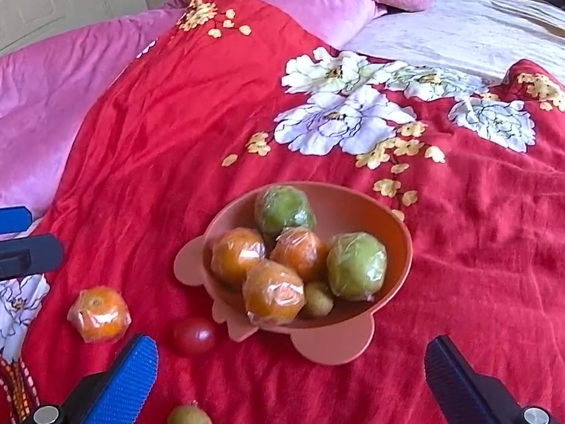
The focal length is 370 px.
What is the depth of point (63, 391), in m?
0.212
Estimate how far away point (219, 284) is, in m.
0.254
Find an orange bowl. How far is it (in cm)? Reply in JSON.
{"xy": [384, 217], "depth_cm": 26.4}
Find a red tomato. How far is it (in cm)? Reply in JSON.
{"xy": [194, 334], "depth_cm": 22.4}
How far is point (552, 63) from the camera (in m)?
0.534
